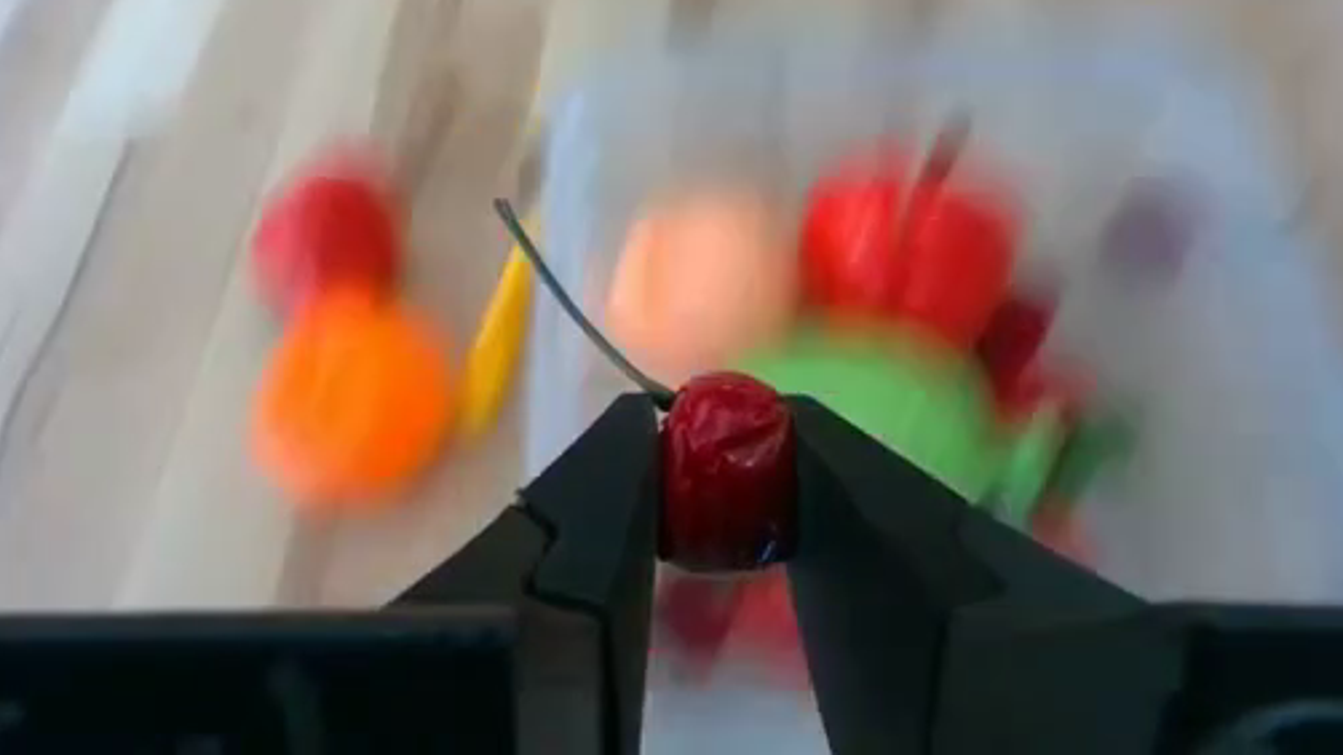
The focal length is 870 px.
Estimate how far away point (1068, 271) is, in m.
0.264
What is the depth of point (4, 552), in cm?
24.5
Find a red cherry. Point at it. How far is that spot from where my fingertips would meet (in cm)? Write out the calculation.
Where the fingertips would meet: at (713, 433), depth ~ 11.0 cm
Red cherry: at (729, 451), depth ~ 8.8 cm
Forward = object depth - fingertip depth = 8.8 - 11.0 = -2.2 cm
Right of the fingertips ~ 0.0 cm
Down from the fingertips ~ -0.2 cm
Straight-line distance = sqrt(forward**2 + right**2 + down**2) = sqrt((-2.2)**2 + 0.0**2 + (-0.2)**2) = 2.2 cm
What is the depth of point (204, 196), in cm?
29.6
